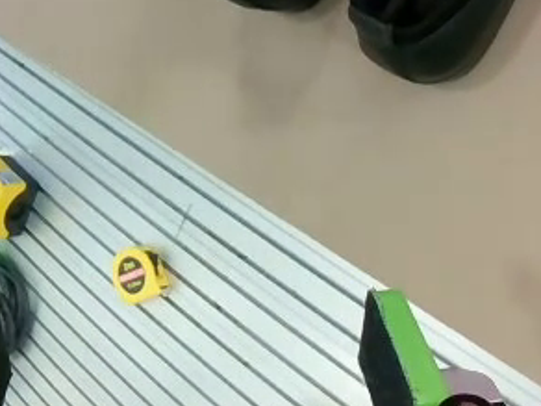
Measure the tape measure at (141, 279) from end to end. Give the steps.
Real size ≈ 5.6 cm
Edge pixels: (131, 249), (148, 300)
Size in the image = √((148 - 131)² + (300 - 249)²) = 54 px
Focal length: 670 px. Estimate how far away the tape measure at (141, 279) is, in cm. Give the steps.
Depth = focal length × real size / size in the image = 670 × 5.6 / 54 = 69.5 cm
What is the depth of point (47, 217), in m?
0.810
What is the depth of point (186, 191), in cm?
67.4
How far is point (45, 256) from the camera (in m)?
0.811
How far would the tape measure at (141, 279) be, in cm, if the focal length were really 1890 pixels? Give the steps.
Depth = focal length × real size / size in the image = 1890 × 5.6 / 54 = 196.0 cm
